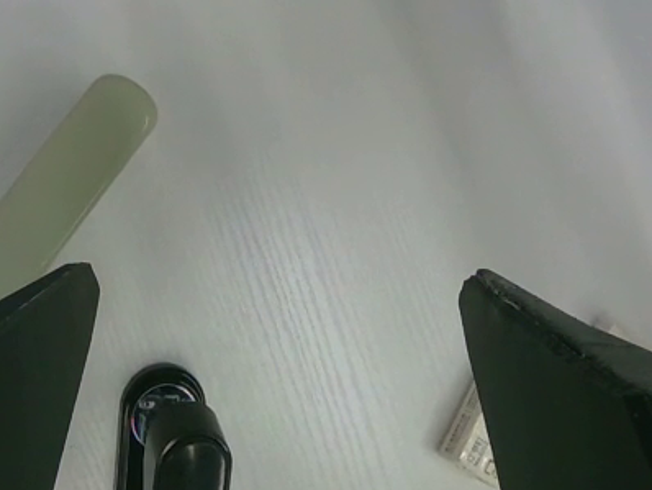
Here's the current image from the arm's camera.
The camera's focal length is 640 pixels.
Q1. Find out if point 200,341 is farther than 20 centimeters from the camera
A1. yes

Q2. between point 95,104 and point 490,212 which is further from camera
Use a full sentence.
A2. Of point 95,104 and point 490,212, the camera is farther from point 490,212.

Q3. From this vantage point, how far off is point 557,112 (centimeters)? Use a full sentence.
A3. Point 557,112 sits 37.5 centimeters from the camera.

Q4. Which is closest to the camera between point 123,317 and point 218,487? Use a full sentence.
A4. Of point 218,487 and point 123,317, the one nearer the lens is point 218,487.

Q5. What depth would a depth sensor at the camera report for point 308,195 (centimeters)? Use a full sentence.
A5. In camera coordinates, point 308,195 has a depth of 31.1 centimeters.

Q6. For the log: distance between point 123,317 and point 557,112 (centimeters)? Use a full sentence.
A6. Point 123,317 and point 557,112 sit about 26.6 centimeters from each other.

